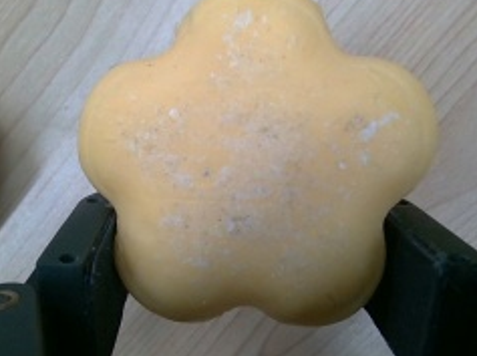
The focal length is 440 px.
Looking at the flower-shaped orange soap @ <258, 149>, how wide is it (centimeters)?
I'd say 6.1 cm.
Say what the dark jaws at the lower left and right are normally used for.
Gripping and holding objects.
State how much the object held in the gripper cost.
Can't tell from the photo.
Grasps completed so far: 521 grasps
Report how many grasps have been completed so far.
521 grasps have been completed so far.
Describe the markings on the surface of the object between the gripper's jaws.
It has scattered whitish and greyish scuffs and specks.
